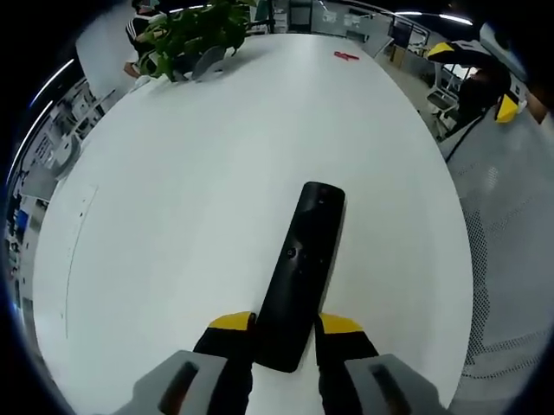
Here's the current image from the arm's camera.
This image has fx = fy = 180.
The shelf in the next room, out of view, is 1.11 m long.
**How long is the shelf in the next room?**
The shelf in the next room is 1.11 m long.

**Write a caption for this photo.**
A gripper with yellow-marked fingers reaches for a black remote on a white table.

**What depth does the camera see the white worktop @ (199,172) at?**
Its depth is about 7 inches.

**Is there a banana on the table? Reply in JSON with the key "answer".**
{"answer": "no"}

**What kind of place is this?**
It looks like an indoor office or lab workspace.

